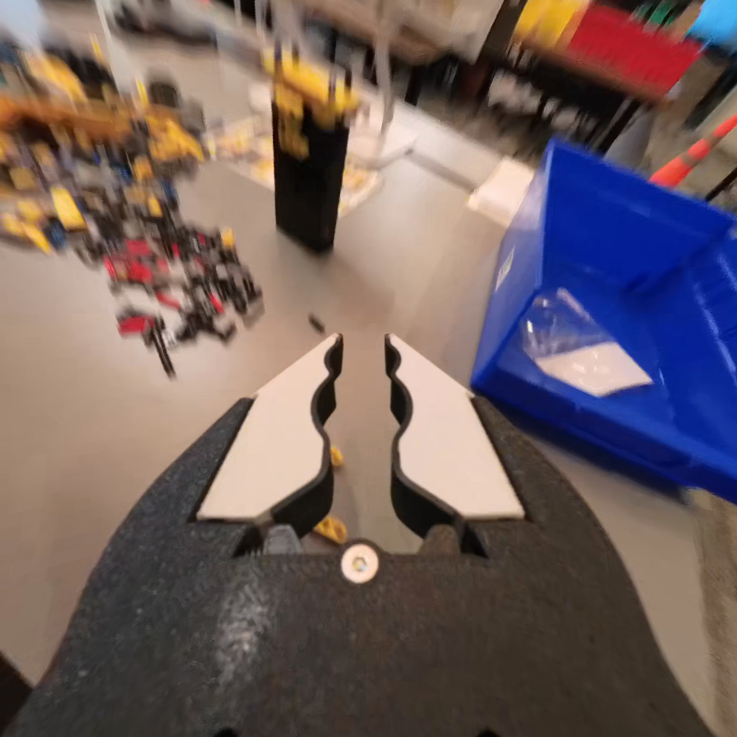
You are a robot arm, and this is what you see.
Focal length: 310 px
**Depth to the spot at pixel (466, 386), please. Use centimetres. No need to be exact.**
Looks like 25 centimetres.

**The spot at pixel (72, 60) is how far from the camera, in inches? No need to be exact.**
Roughly 14 inches from the viewpoint.

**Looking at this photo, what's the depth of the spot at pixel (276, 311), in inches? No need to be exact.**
Around 10 inches.

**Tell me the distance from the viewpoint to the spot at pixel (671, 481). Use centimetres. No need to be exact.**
Looks like 24 centimetres.

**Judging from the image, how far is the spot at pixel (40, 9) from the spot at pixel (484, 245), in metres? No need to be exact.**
Around 0.74 metres.

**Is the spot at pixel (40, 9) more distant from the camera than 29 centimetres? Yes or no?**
yes

